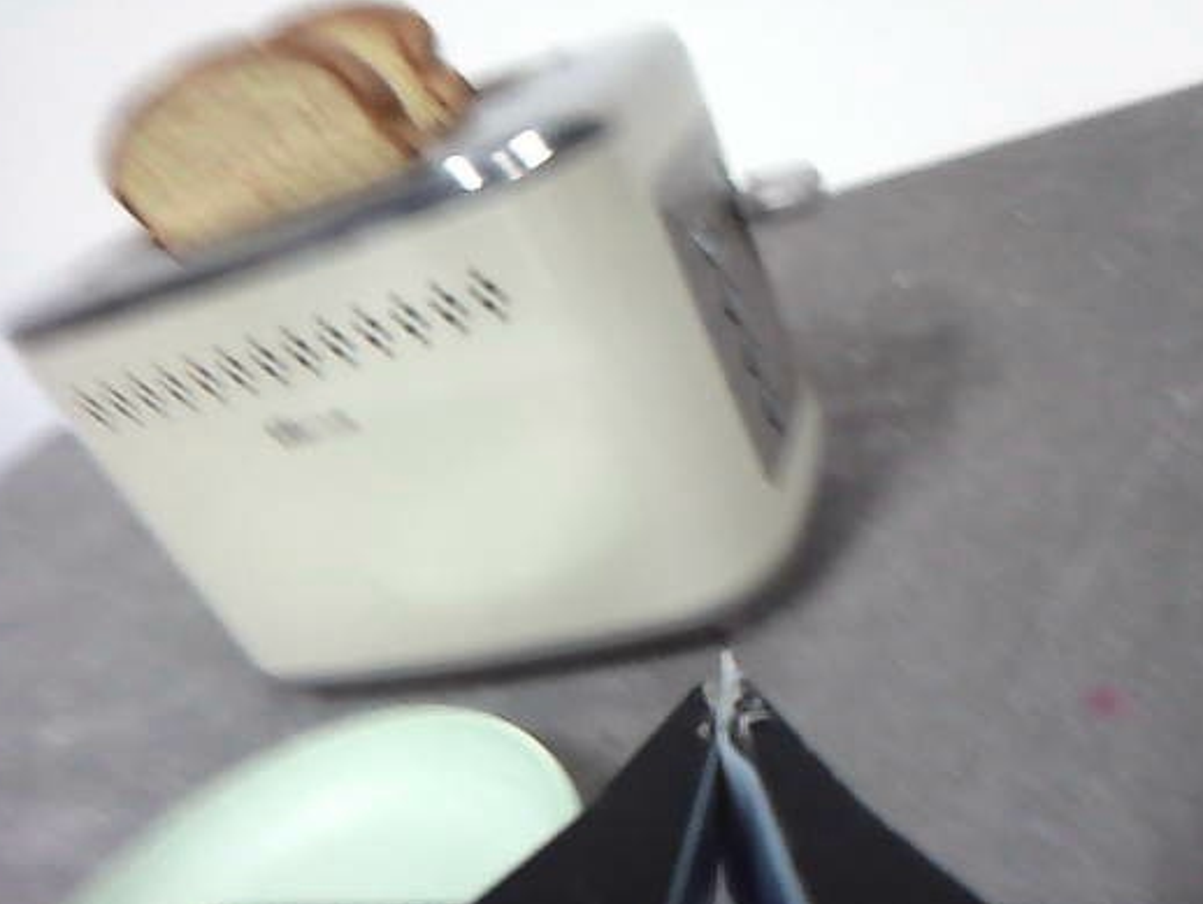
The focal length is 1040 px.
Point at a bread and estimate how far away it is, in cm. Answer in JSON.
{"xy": [242, 140], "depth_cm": 32.5}
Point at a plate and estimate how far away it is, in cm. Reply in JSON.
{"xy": [289, 861], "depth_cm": 35.4}
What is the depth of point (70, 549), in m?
0.697
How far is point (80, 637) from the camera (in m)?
0.576
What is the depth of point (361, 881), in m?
0.334
